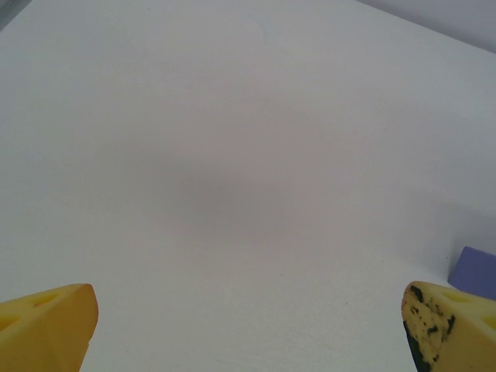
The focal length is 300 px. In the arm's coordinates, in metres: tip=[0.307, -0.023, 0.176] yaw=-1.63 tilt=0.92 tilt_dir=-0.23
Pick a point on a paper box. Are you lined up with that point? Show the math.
Paper box: at (474, 273)
Spot straight below the gripper: (204, 317)
Error right in the image ≈ 0.249 m
Error up in the image ≈ 0.040 m
Image right, in the arm's axes = (cos(yaw), sin(yaw)) = (cos(-1.63), sin(-1.63)) = (-0.059, -0.998)
Image up, in the arm's axes = (-sin(yaw), cos(yaw)) = (0.998, -0.059)
Move = error right × image right + error up × image up = 0.249 × (-0.059, -0.998) + 0.040 × (0.998, -0.059) = (0.025, -0.251) m
New position = tip + move = (0.307, -0.023) + (0.025, -0.251) = (0.332, -0.274) m
Distance to move = √(0.025² + (-0.251)²) = 0.252 m
Lined up (within 0.02 m)? 0.252 ≥ 0.02, so no
